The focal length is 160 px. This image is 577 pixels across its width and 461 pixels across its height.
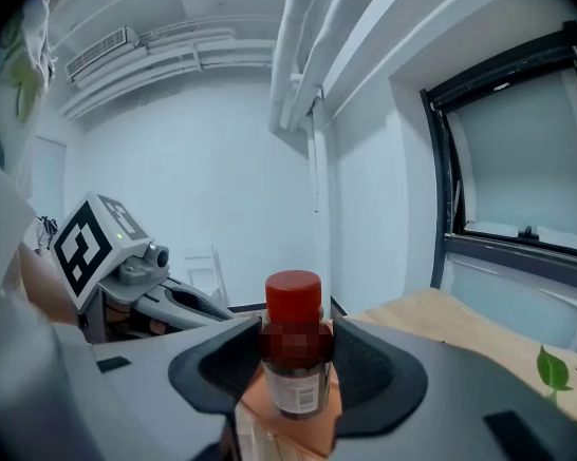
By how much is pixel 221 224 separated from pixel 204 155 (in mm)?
743

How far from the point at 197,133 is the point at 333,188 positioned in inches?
60.51

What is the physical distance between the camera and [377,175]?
2.803 feet

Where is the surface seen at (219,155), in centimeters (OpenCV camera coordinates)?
(-71.5, -77.8, 151.8)

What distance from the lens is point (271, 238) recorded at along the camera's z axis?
5.511 ft

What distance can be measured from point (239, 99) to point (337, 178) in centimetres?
139.6

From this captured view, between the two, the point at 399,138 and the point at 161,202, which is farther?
the point at 161,202

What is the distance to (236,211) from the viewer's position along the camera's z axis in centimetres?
159.7

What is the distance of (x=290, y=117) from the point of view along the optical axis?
4.545 feet

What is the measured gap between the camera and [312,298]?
7.8cm

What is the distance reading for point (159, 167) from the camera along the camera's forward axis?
1.42m

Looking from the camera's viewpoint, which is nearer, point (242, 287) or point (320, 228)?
point (320, 228)

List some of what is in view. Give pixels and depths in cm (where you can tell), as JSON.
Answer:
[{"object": "orange box", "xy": [292, 431]}, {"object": "bottle", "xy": [295, 351], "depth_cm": 7.3}]

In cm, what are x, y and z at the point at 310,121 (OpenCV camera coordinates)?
(18.4, -97.5, 127.8)

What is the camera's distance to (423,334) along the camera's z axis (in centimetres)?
30.1

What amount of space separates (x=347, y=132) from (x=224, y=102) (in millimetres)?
1363

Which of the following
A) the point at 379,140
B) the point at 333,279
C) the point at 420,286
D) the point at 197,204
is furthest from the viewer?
the point at 333,279

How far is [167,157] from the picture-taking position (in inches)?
56.22
